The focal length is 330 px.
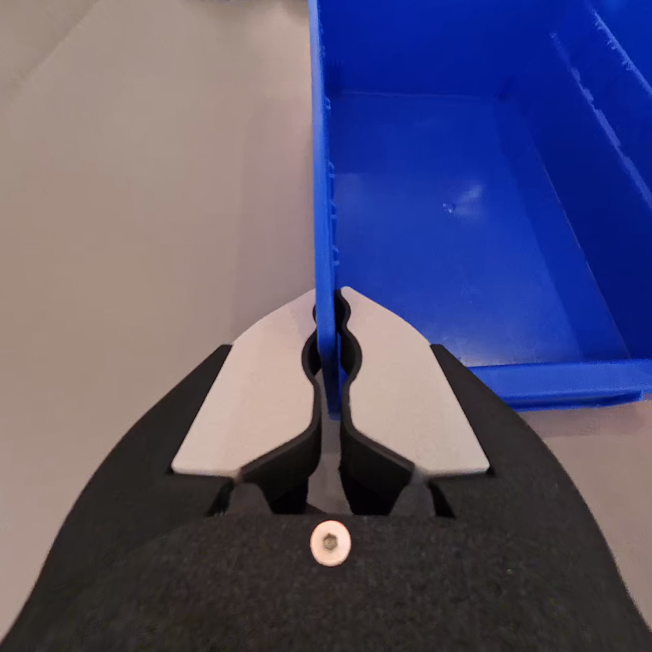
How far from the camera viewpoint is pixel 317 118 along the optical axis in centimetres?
13.4

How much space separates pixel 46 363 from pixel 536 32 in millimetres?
415

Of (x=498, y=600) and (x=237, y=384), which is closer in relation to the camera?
(x=498, y=600)

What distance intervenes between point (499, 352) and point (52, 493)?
0.249m

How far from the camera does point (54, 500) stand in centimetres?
15.9

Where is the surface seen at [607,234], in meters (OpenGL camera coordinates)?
(0.189, 0.062, -0.210)

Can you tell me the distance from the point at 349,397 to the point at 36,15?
47.9 centimetres

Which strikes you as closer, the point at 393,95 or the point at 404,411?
the point at 404,411

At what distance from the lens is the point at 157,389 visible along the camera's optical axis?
0.181 m

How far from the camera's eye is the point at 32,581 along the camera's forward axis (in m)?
0.148

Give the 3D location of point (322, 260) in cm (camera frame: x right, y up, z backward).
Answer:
(-0.1, 2.3, -11.2)

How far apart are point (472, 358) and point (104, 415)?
0.209 meters

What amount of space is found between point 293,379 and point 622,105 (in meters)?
0.276

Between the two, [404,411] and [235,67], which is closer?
[404,411]

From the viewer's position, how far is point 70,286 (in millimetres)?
202

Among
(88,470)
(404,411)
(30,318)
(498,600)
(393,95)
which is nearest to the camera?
(498,600)

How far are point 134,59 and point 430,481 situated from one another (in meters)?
0.398

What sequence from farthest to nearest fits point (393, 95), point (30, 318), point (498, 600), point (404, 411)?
point (393, 95)
point (30, 318)
point (404, 411)
point (498, 600)

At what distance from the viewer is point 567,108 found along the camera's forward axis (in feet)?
0.773

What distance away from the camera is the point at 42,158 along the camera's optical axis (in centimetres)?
23.8

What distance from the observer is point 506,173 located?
25.8cm

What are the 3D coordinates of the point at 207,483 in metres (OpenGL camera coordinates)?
(-0.022, -0.029, -0.062)

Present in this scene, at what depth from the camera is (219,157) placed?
24.9 centimetres
